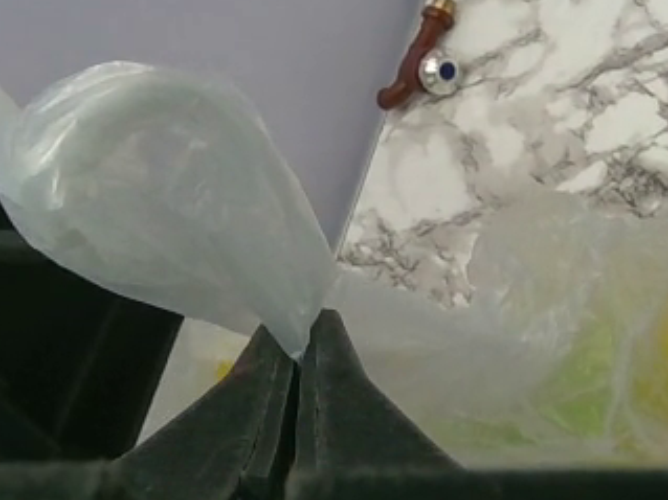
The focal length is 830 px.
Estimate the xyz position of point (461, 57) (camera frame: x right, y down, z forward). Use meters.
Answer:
(0.107, -0.162, 0.684)

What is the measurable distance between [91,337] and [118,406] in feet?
0.057

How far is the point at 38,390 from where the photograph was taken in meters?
0.180

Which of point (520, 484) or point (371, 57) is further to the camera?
point (371, 57)

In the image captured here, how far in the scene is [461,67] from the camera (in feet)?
2.227

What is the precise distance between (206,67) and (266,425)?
2.134 ft

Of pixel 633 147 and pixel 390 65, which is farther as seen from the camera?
pixel 390 65

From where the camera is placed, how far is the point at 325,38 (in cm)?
77.4

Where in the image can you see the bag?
(158, 208)

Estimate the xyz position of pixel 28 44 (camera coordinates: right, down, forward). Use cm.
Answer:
(-23.7, -15.9, 63.1)

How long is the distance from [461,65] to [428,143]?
7.1cm

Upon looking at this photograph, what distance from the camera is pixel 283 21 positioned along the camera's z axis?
750mm

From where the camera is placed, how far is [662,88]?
1.649ft

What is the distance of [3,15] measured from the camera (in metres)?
0.619

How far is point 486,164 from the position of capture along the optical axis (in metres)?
0.609

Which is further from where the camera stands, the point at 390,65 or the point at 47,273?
the point at 390,65

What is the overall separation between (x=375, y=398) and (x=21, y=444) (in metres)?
0.100

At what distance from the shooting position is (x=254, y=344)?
0.126 metres
